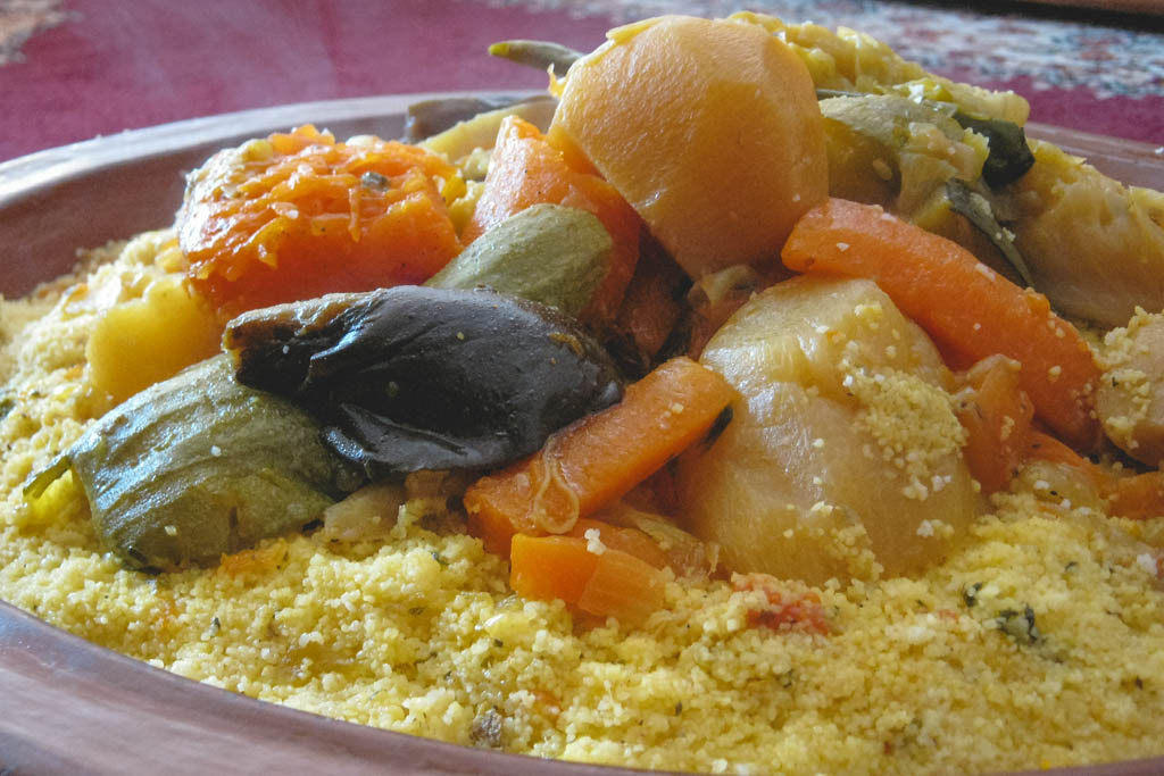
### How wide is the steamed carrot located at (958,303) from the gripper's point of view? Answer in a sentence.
In reality, the steamed carrot located at (958,303) is 21 millimetres wide.

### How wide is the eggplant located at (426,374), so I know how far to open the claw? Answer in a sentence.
The physical width of the eggplant located at (426,374) comes out to 39 millimetres.

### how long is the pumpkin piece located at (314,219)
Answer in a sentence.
The true length of the pumpkin piece located at (314,219), not its pixel size, is 72 millimetres.

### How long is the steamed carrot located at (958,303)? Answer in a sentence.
The longest side of the steamed carrot located at (958,303) is approximately 86 millimetres.

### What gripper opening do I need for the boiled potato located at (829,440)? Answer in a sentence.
The width of the boiled potato located at (829,440) is 65 millimetres.

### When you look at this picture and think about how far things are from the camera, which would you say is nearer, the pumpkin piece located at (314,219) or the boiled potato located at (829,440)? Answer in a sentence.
Comparing the pumpkin piece located at (314,219) with the boiled potato located at (829,440), the nearer to the camera is the boiled potato.

